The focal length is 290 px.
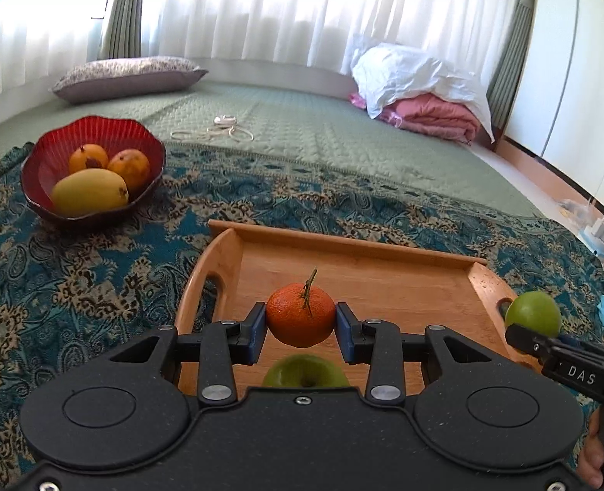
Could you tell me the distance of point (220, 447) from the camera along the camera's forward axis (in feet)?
0.14

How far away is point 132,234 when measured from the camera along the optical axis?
29.5 cm

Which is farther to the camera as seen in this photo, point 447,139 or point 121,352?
point 447,139

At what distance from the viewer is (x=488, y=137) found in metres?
1.39

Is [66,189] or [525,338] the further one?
[66,189]

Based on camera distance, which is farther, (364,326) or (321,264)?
(321,264)

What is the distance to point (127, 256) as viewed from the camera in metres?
0.27

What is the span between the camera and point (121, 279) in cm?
24.2

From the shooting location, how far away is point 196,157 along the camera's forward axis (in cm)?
48.4

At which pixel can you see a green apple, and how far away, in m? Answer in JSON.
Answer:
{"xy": [304, 372], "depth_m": 0.154}

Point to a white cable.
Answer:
(219,129)

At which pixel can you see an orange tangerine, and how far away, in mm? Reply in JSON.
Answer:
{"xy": [301, 315], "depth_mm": 133}

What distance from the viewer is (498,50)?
1137mm

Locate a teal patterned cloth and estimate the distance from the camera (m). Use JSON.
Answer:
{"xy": [92, 274], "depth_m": 0.237}

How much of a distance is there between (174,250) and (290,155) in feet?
1.20

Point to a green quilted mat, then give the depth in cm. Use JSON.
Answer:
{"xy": [304, 127], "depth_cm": 80.4}

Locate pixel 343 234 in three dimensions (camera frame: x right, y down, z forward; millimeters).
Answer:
(56, -15, 383)

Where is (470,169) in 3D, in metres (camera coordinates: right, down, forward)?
(0.593, -0.264, 0.868)

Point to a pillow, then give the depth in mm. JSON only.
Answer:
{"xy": [127, 75], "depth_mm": 830}

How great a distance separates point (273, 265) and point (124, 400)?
249 mm

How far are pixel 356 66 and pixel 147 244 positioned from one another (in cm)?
139.9

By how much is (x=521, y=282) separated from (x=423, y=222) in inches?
8.12

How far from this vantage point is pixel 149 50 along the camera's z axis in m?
1.18
